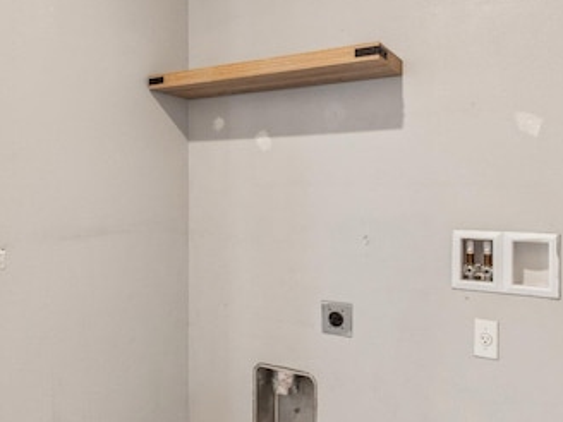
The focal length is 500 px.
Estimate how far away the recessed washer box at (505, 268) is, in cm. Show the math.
Endpoints: (451, 263), (560, 267)
Actual size ≈ 32.2 cm
Size in the image = sqrt((560 - 451)^2 + (267 - 263)^2) = 109 px
Depth = focal length * actual size / size in the image = 500 * 32.2 / 109 = 147.7 cm
